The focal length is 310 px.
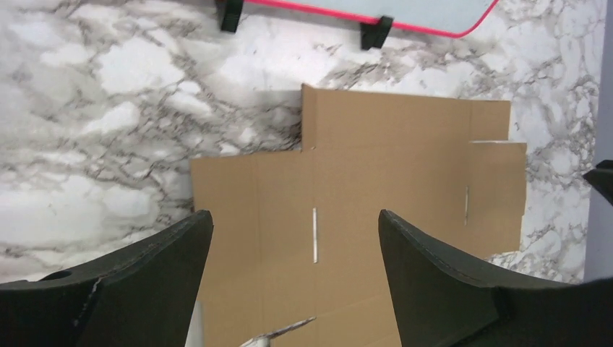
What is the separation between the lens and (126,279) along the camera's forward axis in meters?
0.08

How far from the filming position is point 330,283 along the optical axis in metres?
0.34

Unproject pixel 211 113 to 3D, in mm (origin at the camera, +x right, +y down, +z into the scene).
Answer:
(-83, -54, 265)

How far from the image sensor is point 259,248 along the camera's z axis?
29.8 centimetres

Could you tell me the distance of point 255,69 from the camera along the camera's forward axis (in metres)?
0.28

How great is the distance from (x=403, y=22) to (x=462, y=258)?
0.30 m

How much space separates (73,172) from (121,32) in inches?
4.22

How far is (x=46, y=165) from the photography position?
21.4 cm

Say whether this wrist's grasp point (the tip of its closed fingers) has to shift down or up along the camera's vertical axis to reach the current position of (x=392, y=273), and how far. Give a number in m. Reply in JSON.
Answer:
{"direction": "down", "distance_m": 0.020}

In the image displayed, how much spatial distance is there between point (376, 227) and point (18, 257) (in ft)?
1.05

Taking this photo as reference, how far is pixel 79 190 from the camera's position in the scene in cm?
22.5

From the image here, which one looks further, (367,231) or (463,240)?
(463,240)

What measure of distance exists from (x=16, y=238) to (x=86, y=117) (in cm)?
9.4

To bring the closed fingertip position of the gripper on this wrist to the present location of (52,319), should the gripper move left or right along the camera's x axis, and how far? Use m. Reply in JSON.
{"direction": "left", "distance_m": 0.039}

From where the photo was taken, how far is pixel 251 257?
295mm

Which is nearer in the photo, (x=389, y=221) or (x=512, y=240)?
(x=389, y=221)

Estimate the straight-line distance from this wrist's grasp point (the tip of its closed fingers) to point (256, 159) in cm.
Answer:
14.9

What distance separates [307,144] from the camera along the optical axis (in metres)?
0.31

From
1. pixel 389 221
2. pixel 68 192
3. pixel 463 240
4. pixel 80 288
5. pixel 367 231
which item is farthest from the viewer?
pixel 463 240

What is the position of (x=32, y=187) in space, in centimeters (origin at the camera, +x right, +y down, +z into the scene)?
(-18.9, 0.7, 21.2)

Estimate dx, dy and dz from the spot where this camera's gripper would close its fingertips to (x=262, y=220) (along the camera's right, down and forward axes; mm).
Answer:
(-37, 23, 148)

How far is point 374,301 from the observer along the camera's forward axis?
0.38m

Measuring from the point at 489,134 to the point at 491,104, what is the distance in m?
0.04

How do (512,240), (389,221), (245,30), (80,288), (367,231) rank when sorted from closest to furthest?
(80,288)
(389,221)
(245,30)
(367,231)
(512,240)

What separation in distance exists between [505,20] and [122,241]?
56.1 cm

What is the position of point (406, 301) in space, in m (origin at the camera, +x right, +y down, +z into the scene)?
(0.034, 0.043, 0.108)

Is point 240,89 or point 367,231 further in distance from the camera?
point 367,231
